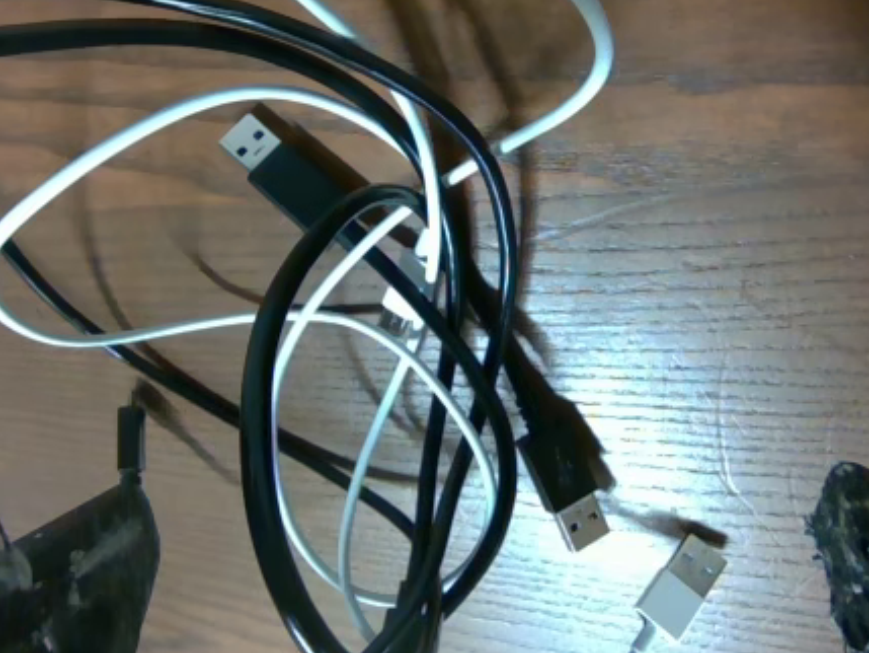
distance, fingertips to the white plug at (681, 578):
11.8 cm.
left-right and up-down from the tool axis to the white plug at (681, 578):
Right by 6.1 cm / down by 7.7 cm.
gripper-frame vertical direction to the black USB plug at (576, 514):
Down.
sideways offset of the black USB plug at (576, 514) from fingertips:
Right by 3.0 cm.
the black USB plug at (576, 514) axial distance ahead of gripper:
7.2 cm.
